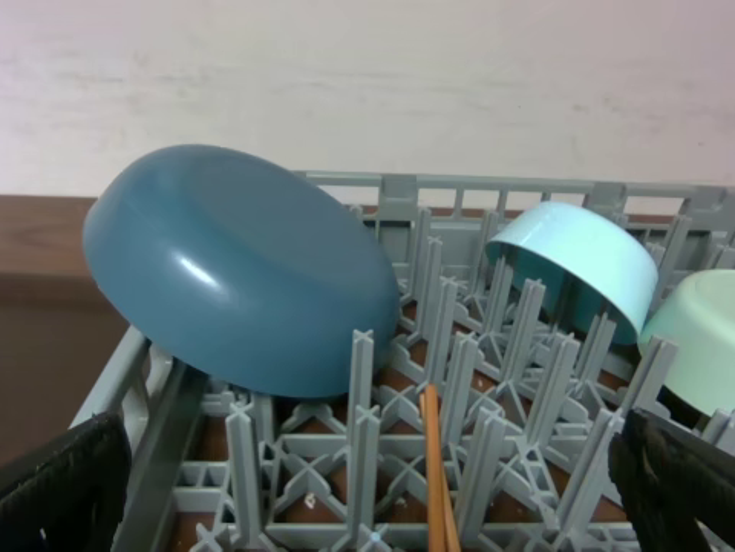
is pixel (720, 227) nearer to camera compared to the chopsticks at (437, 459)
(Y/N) N
